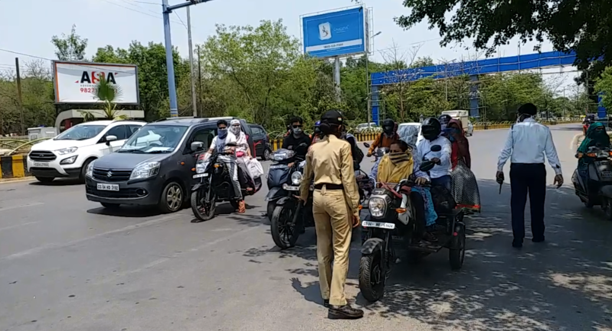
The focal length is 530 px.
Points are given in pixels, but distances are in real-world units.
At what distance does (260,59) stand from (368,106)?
15782 mm

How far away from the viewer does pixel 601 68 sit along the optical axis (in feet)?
31.1

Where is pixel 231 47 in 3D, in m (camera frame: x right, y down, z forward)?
(-5.36, -8.42, 38.16)

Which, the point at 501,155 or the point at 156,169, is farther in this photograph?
the point at 156,169

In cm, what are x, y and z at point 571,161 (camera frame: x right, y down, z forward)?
(941, -14, 1891)

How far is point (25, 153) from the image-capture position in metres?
18.6

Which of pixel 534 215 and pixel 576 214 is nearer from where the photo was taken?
pixel 534 215

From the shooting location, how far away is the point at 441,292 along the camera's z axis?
5336mm

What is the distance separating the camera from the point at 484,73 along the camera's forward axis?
198ft

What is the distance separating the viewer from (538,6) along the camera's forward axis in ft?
28.5

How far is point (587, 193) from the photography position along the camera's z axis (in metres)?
9.23

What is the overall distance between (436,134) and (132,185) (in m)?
5.52

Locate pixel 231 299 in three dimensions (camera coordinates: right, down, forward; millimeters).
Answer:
(-730, 1302, 5199)

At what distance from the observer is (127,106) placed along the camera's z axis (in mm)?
46906

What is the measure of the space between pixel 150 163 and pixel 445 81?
5052 cm

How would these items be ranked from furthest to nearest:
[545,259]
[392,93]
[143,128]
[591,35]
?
[392,93] > [143,128] > [591,35] > [545,259]

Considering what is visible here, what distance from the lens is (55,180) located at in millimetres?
16000

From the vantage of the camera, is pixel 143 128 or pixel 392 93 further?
pixel 392 93

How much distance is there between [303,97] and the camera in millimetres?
41438

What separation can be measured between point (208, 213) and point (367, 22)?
141 ft

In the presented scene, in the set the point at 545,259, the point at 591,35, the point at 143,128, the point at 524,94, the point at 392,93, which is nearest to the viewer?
the point at 545,259

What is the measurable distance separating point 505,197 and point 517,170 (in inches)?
179

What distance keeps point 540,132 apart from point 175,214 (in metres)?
6.37
